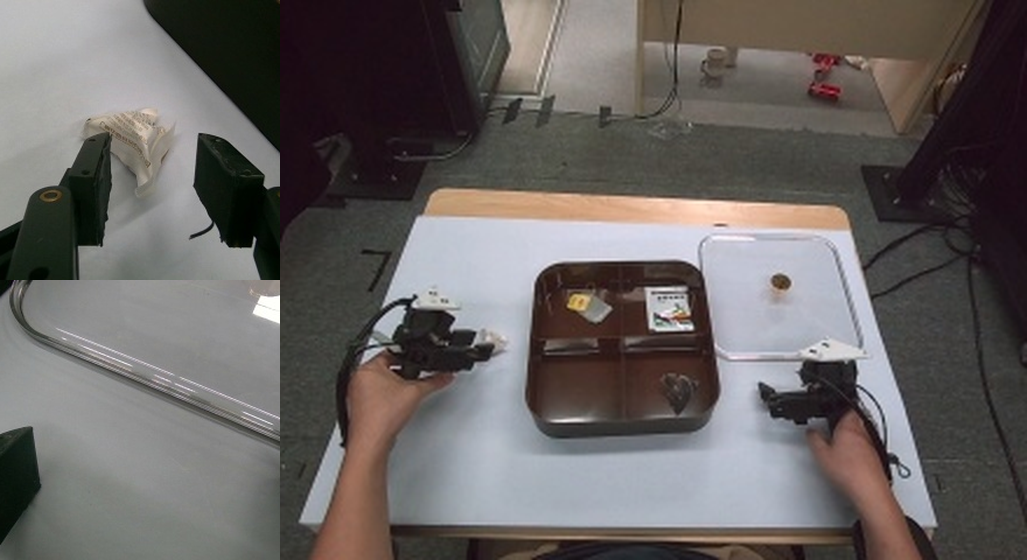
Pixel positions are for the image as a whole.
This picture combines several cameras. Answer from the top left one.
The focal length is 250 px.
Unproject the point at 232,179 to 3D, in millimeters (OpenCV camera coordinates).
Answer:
(26, 11, 71)

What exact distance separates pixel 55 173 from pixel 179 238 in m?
0.071

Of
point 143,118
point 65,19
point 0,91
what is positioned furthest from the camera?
point 65,19

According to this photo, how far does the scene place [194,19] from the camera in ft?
0.462

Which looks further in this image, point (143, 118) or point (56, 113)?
point (56, 113)

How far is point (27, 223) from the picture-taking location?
56 mm

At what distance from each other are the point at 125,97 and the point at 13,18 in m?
0.089

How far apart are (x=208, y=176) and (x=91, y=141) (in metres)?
0.042

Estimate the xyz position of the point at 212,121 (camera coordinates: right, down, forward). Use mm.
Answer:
(43, -11, 151)

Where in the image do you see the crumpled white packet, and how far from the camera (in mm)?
(138, 140), 108 mm

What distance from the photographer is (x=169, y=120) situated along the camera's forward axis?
147mm

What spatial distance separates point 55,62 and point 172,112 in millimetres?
76

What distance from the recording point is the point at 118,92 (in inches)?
5.86

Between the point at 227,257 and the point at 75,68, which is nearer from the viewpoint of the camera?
the point at 227,257

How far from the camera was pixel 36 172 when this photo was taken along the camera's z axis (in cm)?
12.7

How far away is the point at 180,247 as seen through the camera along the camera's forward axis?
0.125 meters

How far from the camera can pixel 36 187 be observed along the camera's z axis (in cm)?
12.5

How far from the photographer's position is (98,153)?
0.081 metres
